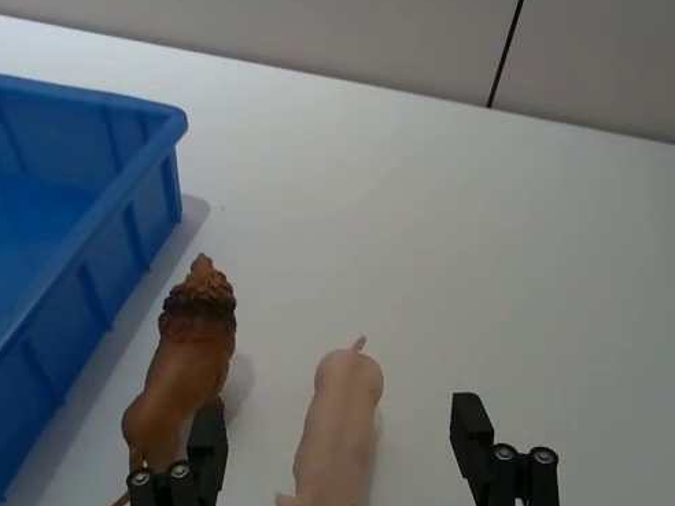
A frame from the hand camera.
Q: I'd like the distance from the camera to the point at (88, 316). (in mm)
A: 259mm
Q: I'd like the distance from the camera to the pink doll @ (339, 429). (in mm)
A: 210mm
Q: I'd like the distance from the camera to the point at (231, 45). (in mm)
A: 537mm
